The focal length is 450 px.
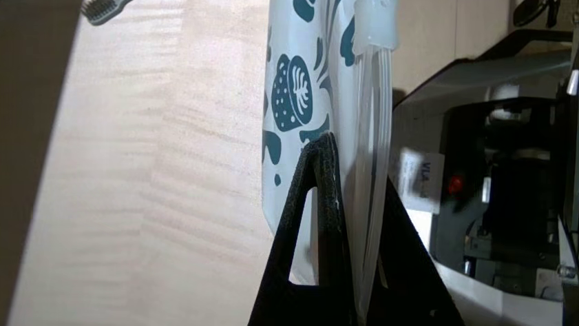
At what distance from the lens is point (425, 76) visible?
1.03 metres

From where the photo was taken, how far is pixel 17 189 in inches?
11.88

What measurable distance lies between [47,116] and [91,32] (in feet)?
0.21

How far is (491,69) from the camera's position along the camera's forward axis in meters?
0.75

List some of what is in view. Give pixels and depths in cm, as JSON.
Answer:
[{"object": "bag", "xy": [310, 69], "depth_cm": 13.0}]

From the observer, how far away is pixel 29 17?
32.3 cm

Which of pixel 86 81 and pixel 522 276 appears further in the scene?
pixel 522 276

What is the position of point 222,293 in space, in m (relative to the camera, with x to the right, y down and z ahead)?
(-0.039, 0.077, 0.265)

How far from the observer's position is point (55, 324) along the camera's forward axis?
281 mm

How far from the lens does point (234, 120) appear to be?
281 mm

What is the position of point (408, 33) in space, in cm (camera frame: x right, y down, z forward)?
(28.5, -30.9, 106.4)

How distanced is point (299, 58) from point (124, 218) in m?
0.20

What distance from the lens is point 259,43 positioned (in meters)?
0.29

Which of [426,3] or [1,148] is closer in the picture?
[1,148]

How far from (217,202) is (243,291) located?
0.06 metres

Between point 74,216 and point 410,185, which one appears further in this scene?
point 410,185

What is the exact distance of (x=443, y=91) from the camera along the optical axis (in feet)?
2.48

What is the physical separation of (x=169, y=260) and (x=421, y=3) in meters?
0.98
